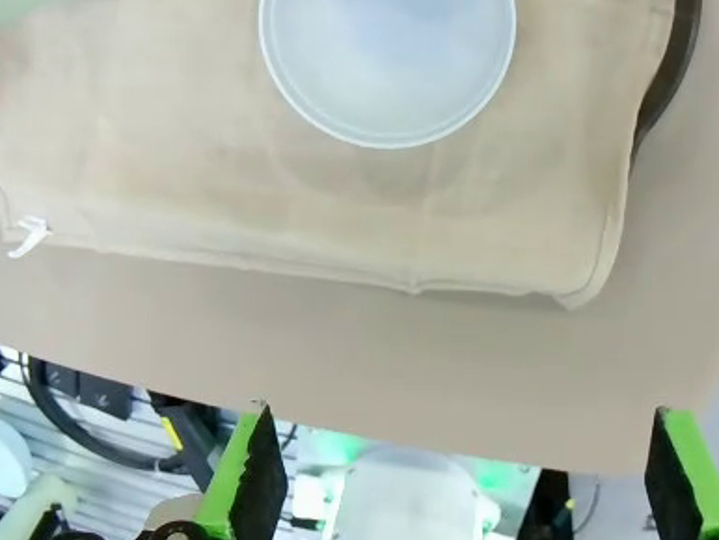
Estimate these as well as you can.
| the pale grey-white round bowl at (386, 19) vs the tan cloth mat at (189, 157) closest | The pale grey-white round bowl |
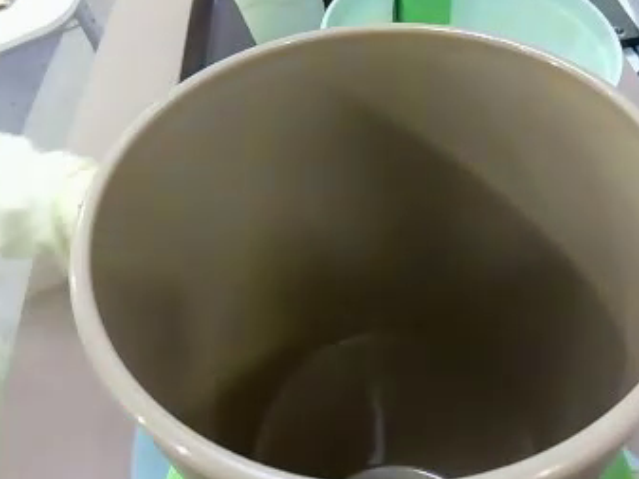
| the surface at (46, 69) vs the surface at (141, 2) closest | The surface at (141, 2) |
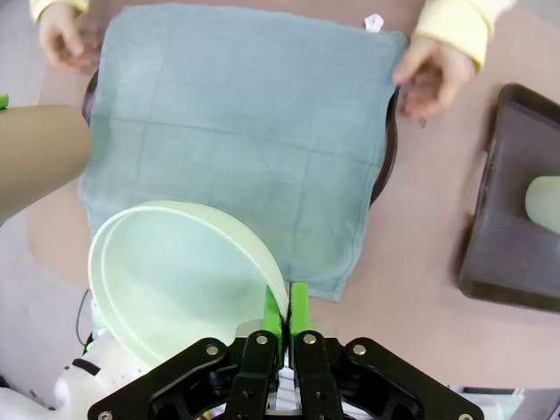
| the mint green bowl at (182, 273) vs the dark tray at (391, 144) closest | The mint green bowl |
